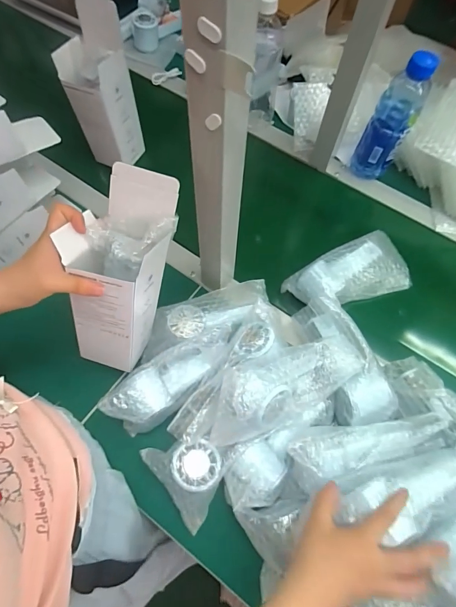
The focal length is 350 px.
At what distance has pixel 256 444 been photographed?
1.392 feet

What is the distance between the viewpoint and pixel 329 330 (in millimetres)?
505

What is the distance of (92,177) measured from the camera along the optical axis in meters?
0.665

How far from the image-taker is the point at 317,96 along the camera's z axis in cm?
67.2

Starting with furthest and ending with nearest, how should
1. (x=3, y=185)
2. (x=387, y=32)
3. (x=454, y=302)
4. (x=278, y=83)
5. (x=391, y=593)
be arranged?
(x=387, y=32)
(x=454, y=302)
(x=278, y=83)
(x=3, y=185)
(x=391, y=593)

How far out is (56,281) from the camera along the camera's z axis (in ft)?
1.137

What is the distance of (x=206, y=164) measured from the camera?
1.133ft

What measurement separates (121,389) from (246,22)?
386 millimetres

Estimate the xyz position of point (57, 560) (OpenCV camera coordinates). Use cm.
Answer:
(-12.7, 19.1, 25.7)

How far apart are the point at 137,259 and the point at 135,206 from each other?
2.32 inches

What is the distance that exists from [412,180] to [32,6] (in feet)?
3.239

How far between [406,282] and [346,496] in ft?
1.221

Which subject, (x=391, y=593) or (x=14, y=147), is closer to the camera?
(x=391, y=593)

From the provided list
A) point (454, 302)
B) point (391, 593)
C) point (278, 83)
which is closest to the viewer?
point (391, 593)

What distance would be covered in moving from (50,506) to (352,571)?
26.9 centimetres

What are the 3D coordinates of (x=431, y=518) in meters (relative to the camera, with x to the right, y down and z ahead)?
(0.212, 0.223, 0.360)

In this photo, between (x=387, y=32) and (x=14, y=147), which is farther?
(x=387, y=32)

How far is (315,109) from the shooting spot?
0.677 m

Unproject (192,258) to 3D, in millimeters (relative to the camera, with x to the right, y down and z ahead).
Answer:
(-61, -77, 593)

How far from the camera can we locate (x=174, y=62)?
830mm

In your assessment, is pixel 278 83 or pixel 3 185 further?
pixel 278 83

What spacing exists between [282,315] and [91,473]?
0.340 meters

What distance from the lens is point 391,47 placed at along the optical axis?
1.363 meters
